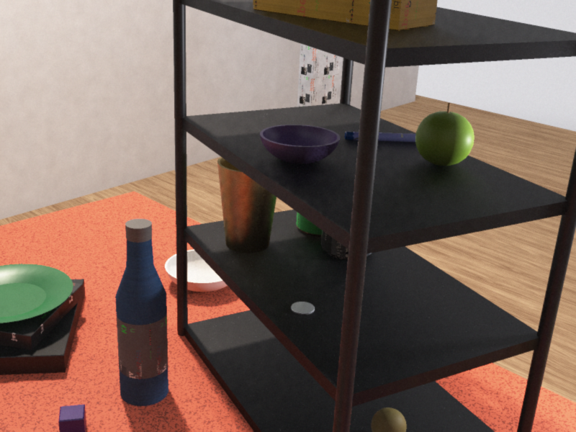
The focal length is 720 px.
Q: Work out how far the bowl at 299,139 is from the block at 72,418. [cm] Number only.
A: 40.7
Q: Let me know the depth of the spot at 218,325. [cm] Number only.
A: 103.7
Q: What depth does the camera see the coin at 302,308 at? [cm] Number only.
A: 78.0
